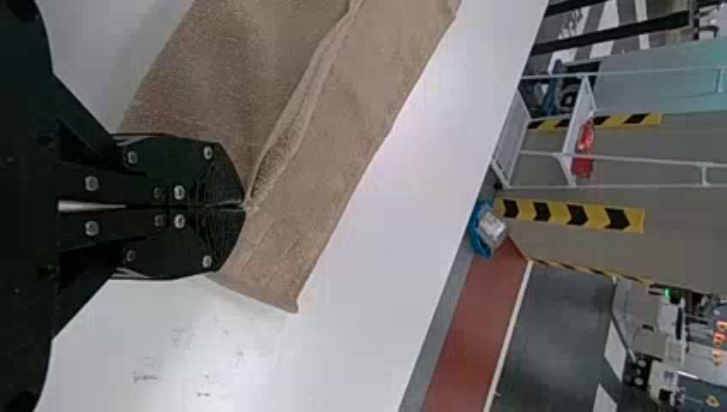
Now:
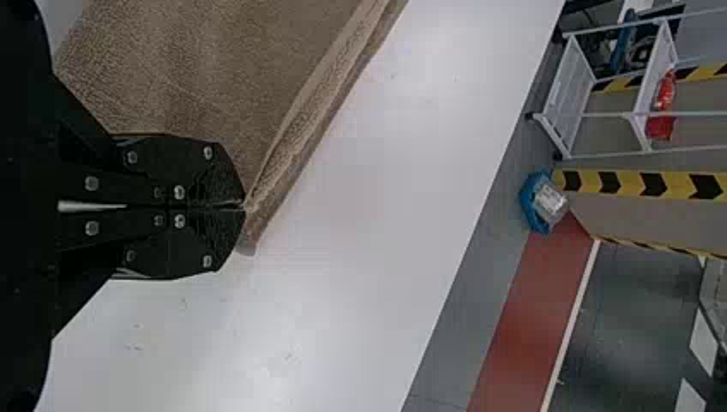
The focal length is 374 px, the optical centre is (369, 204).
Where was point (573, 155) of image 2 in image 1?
[512, 186]
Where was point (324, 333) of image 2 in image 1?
[340, 367]
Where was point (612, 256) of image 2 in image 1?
[542, 276]
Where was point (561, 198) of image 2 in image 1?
[501, 224]
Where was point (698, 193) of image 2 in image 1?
[611, 224]
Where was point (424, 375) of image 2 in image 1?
hidden
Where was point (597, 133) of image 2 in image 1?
[532, 166]
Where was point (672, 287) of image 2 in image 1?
[591, 302]
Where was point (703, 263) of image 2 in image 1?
[615, 281]
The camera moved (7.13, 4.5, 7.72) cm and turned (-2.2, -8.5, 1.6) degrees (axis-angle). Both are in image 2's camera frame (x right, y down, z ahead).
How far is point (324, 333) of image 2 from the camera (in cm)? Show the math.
Same point in image 1: (340, 367)
Lens distortion: small
With the camera's turn undone = (340, 367) rotated by (2.2, 8.5, -1.6) degrees = (400, 350)
Parallax in x = 400 - 324 = 76 px
Pixels from centre = 400 - 369 = 31 px
Depth = (focal length × move right - pixels from centre × move ahead) / parallax = (374 × 7.13 - 31 × 7.72) / 76 = (2666.62 - 239.32) / 76 = 2427.3 / 76 = 31.9 cm
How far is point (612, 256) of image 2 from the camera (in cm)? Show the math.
Same point in image 1: (542, 276)
Lens distortion: small
With the camera's turn undone = (542, 276) rotated by (2.2, 8.5, -1.6) degrees = (615, 261)
Parallax in y = 261 - 256 = 5 px, too small to triangulate
Depth by eye ≈ 290.1 cm
